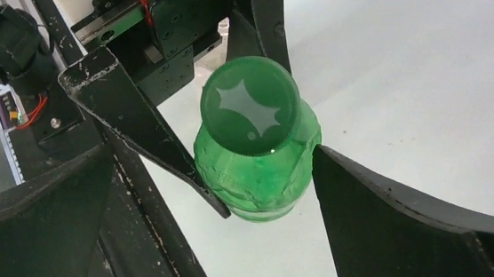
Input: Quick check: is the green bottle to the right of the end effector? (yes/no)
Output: yes
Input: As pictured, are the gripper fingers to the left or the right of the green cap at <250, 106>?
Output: left
